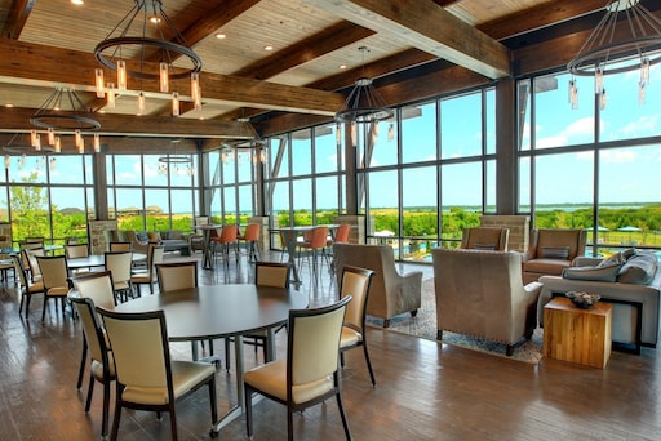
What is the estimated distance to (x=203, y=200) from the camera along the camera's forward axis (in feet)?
49.1

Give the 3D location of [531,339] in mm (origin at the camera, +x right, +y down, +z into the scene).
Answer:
(1990, 1190, 4031)

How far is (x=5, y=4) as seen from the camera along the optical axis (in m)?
4.66

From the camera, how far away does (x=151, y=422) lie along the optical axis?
2616 mm

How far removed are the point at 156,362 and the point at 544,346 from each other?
3209 mm

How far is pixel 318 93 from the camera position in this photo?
8.51 meters

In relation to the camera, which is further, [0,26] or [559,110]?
[559,110]

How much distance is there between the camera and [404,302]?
4.61 meters

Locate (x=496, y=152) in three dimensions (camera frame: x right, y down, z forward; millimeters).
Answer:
(2993, -1216, 7433)

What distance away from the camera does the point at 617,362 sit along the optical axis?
3.42 metres

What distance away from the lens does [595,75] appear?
4070mm

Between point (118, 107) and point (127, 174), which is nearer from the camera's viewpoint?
point (118, 107)

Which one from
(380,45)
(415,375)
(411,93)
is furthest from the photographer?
(411,93)

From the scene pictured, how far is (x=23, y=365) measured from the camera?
360 cm

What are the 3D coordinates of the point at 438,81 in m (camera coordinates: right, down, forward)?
(2.07, -2.66, 7.92)

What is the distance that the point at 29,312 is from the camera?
5478 millimetres

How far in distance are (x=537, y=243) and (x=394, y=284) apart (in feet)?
11.1

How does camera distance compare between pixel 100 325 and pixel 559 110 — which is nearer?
pixel 100 325

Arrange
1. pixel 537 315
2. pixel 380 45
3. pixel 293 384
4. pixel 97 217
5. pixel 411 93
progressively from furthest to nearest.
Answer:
pixel 97 217, pixel 411 93, pixel 380 45, pixel 537 315, pixel 293 384

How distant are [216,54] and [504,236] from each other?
5.64 metres

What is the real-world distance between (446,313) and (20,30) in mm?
5815

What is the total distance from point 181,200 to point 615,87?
42.0ft

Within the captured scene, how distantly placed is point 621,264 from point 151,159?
44.6 ft
